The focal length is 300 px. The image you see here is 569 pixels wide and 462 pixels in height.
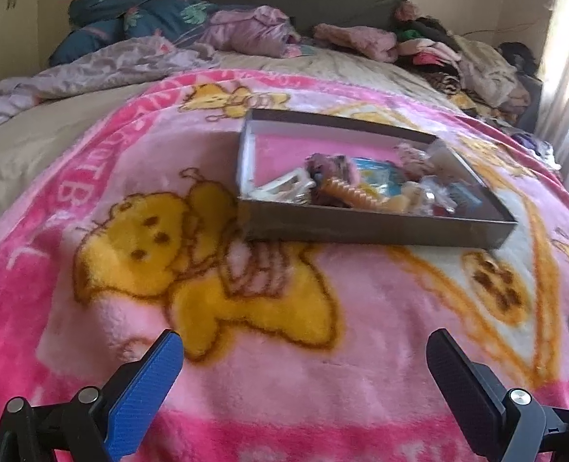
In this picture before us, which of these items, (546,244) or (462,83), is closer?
(546,244)

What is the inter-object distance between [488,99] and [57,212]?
1.982 meters

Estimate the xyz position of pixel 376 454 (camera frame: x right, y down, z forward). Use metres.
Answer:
(0.052, 0.130, 0.134)

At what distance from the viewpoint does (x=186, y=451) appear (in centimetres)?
12.0

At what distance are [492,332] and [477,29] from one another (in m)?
2.579

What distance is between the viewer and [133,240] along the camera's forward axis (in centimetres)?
22.4

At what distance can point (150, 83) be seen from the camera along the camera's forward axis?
664 mm

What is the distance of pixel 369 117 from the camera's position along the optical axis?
539mm

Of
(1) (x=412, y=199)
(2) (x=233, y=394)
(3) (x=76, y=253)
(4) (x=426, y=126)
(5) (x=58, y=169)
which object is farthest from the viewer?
(4) (x=426, y=126)

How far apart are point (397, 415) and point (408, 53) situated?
6.117ft

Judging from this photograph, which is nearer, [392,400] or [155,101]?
[392,400]

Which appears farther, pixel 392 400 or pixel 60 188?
pixel 60 188

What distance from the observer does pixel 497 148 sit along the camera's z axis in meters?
0.598

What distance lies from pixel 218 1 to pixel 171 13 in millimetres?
851

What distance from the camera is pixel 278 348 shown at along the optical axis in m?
0.178

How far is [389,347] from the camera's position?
7.37 inches

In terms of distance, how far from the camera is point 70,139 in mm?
403

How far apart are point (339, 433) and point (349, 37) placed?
1.770 m

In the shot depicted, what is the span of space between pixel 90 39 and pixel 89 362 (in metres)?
1.225

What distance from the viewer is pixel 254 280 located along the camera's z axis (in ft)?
0.702

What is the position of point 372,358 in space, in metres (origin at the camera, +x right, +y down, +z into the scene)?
(0.058, 0.084, 0.181)

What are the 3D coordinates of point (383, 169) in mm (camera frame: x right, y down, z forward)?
(126, -80, 365)

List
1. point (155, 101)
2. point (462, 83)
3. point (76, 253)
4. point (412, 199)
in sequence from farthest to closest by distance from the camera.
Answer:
point (462, 83) > point (155, 101) > point (412, 199) > point (76, 253)
